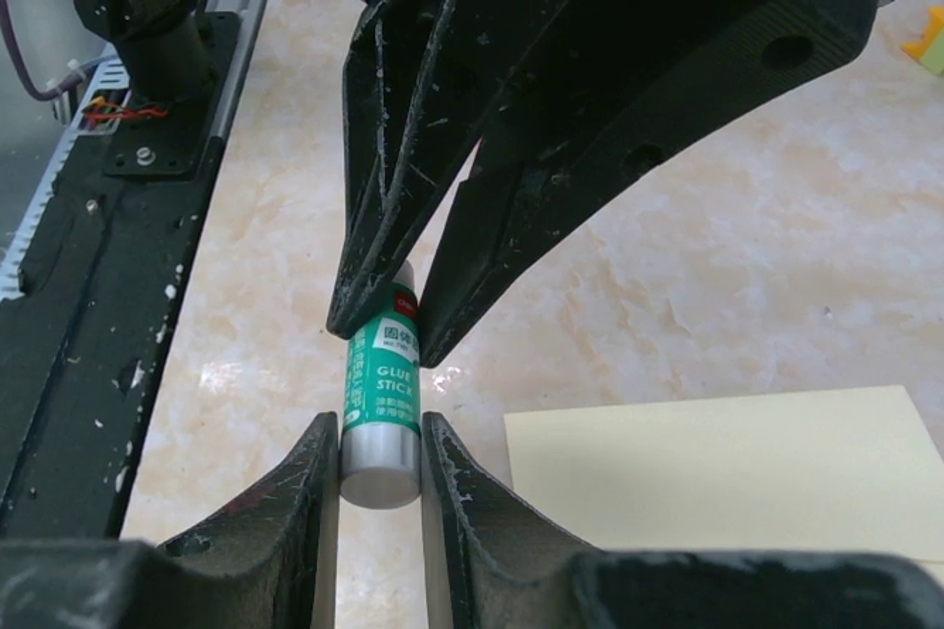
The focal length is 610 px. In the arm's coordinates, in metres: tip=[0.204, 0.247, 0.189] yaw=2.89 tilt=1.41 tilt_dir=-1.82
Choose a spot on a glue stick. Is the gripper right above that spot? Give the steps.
Glue stick: pixel (381, 432)
Spot straight below the gripper: (384, 428)
Gap right in the picture ≈ -0.001 m
Gap up in the picture ≈ -0.005 m
Picture right, in the arm's axes = (cos(yaw), sin(yaw)) = (cos(2.89), sin(2.89)) = (-0.969, 0.249)
Picture up, in the arm's axes = (-sin(yaw), cos(yaw)) = (-0.249, -0.969)
Move = gap right × picture right + gap up × picture up = -0.001 × (-0.969, 0.249) + (-0.005) × (-0.249, -0.969) = (0.002, 0.005) m
Target = tip + move = (0.204, 0.247) + (0.002, 0.005) = (0.206, 0.252) m
Distance to move = √(0.002² + 0.005²) = 0.005 m
Lined up (within 0.02 m)? 0.005 < 0.02, so yes
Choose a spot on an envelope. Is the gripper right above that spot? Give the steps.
Envelope: pixel (807, 471)
Spot straight below the gripper: (384, 428)
Gap right in the picture ≈ 0.210 m
Gap up in the picture ≈ 0.047 m (measured in the arm's xy plane; from this camera angle, the point appears below the landing spot)
Picture right, in the arm's axes = (cos(yaw), sin(yaw)) = (cos(2.89), sin(2.89)) = (-0.969, 0.249)
Picture up, in the arm's axes = (-sin(yaw), cos(yaw)) = (-0.249, -0.969)
Move = gap right × picture right + gap up × picture up = 0.210 × (-0.969, 0.249) + 0.047 × (-0.249, -0.969) = (-0.215, 0.007) m
Target = tip + move = (0.204, 0.247) + (-0.215, 0.007) = (-0.011, 0.254) m
Distance to move = √((-0.215)² + 0.007²) = 0.215 m
Lined up (within 0.02 m)? 0.215 ≥ 0.02, so no
